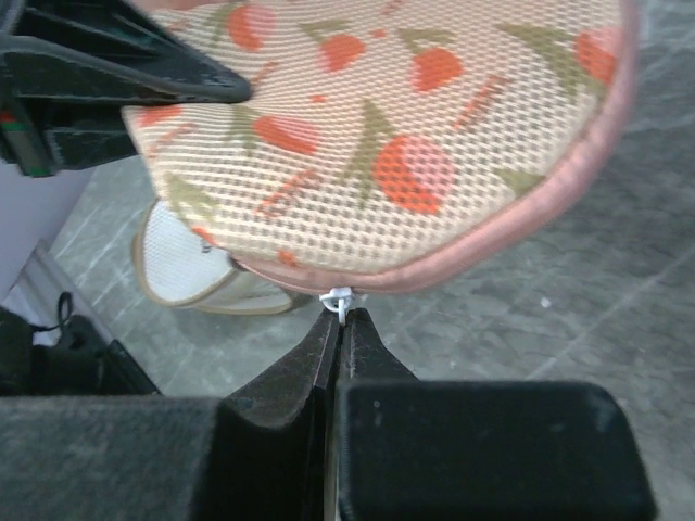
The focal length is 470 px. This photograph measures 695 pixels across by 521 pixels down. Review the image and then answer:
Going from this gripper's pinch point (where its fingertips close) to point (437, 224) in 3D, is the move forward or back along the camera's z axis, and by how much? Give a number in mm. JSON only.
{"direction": "back", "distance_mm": 24}

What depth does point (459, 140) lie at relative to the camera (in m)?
0.14

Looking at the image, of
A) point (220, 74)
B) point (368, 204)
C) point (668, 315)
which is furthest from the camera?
point (668, 315)

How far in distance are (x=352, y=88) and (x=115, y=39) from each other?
0.10 meters

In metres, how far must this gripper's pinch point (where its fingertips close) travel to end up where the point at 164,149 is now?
0.08

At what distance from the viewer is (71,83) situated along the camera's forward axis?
0.548 feet

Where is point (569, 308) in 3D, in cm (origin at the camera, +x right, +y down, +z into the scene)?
(12.9, 2.8, 26.8)

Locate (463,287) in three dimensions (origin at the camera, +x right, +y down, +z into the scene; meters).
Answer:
(0.076, 0.017, 0.308)

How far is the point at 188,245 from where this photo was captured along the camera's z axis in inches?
16.99

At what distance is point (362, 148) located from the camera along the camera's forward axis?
5.67 inches

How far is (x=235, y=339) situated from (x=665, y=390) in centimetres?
31.3

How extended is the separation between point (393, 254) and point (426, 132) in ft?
0.14

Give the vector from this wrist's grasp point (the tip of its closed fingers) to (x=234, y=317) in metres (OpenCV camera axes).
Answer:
(-0.100, 0.032, 0.269)

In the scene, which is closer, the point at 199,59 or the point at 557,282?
the point at 199,59

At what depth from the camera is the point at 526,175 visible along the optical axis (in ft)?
0.41

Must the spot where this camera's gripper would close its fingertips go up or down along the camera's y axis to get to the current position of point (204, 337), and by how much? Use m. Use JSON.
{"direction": "down", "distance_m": 0.051}

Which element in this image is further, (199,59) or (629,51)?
(199,59)

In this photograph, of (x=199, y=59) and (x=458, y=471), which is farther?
(x=199, y=59)

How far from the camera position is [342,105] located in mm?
159

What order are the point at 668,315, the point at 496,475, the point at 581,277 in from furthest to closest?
1. the point at 581,277
2. the point at 668,315
3. the point at 496,475

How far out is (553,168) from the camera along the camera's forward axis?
124 millimetres

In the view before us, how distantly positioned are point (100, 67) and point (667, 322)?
0.28 metres

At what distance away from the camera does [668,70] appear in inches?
10.98

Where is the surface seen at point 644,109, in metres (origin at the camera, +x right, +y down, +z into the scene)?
(0.182, -0.093, 0.279)

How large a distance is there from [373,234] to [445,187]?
2.4cm

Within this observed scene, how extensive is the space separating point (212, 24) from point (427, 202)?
14.4cm

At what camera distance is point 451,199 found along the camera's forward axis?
0.419ft
